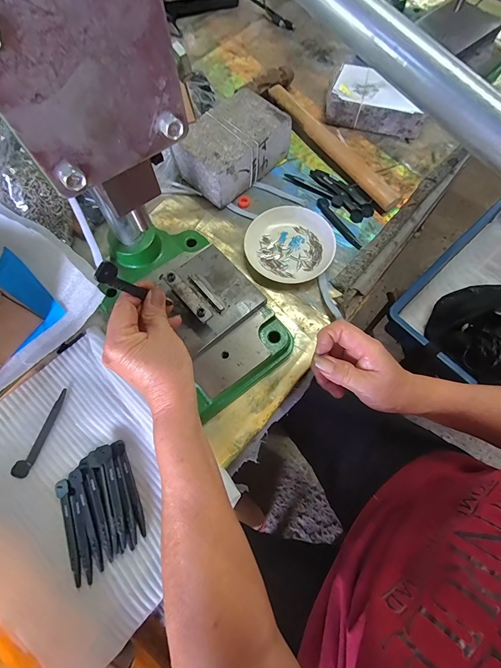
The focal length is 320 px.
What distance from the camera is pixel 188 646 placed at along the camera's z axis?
200mm

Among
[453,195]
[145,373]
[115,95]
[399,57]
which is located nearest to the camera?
[399,57]

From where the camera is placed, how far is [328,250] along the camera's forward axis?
17.08 inches

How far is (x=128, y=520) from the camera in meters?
0.32

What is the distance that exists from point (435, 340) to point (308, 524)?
53.8 cm

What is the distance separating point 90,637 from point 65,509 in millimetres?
110

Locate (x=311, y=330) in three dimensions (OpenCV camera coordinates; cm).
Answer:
(7.6, -0.5, 40.0)

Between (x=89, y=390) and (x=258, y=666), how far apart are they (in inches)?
11.54

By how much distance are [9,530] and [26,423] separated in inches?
4.12

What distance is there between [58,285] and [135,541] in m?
0.30

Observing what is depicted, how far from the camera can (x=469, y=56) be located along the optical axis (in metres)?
0.53

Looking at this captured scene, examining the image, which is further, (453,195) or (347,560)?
(453,195)

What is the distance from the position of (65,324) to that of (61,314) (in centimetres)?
1.4

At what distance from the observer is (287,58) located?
588 mm

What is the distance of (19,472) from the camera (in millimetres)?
339

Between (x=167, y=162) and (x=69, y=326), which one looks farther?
(x=167, y=162)

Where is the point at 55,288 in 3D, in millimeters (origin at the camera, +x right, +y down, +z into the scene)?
(-240, -56, 397)

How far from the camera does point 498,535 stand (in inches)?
8.43

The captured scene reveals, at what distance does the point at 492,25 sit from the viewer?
0.53m

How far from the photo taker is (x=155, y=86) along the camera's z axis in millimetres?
148

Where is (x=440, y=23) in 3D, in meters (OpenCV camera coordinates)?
(0.319, -0.521, 0.543)

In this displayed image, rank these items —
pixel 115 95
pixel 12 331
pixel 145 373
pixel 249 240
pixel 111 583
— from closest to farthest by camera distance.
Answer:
1. pixel 115 95
2. pixel 145 373
3. pixel 111 583
4. pixel 12 331
5. pixel 249 240

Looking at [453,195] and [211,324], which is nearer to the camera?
[211,324]
